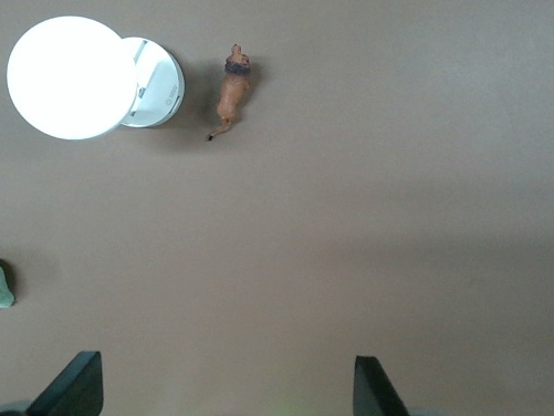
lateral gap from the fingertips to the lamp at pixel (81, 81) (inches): left 6.0
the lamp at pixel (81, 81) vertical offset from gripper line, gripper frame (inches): up 6.6
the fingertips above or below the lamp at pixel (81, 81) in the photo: below
